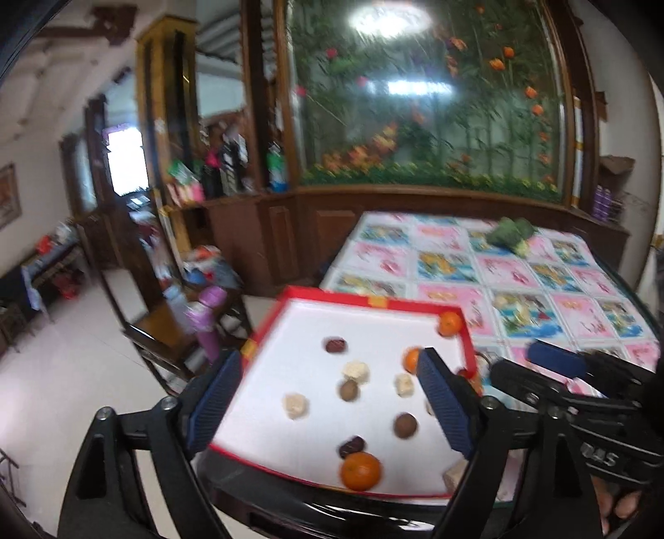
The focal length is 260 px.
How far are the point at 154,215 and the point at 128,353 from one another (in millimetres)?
1080

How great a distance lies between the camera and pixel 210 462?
0.183 m

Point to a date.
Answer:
(462,373)

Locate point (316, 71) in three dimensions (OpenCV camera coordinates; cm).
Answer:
(-7.5, -124.7, 115.0)

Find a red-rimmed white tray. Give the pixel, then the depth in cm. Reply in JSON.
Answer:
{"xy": [374, 301], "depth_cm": 36.3}

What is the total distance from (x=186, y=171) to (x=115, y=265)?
94.87 inches

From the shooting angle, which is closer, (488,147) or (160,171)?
(488,147)

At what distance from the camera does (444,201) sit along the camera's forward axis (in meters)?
1.267

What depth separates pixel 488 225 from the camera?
25.34 inches

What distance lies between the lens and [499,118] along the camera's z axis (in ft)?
3.300

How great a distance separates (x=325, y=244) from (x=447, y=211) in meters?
0.783

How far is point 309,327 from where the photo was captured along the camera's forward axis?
0.347 metres

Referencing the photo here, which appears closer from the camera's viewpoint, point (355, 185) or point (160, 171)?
point (355, 185)

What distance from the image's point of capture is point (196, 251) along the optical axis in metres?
1.829

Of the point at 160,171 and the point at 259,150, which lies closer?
the point at 259,150

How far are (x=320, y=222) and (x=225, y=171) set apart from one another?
2.653ft

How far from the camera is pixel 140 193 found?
818 mm

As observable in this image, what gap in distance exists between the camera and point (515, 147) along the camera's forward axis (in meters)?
1.065

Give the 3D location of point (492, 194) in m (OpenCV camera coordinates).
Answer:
(0.929, -0.491, 1.185)
